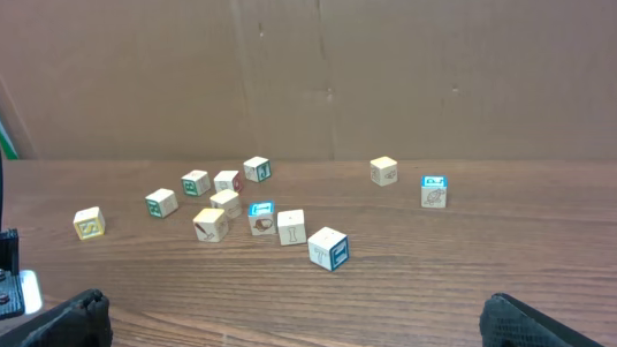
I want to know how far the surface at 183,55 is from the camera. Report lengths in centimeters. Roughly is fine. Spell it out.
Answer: sixty-six centimetres
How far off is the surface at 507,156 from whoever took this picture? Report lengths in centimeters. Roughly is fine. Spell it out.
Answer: fifty-eight centimetres
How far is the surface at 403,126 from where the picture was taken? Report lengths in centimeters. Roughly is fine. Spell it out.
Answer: sixty centimetres
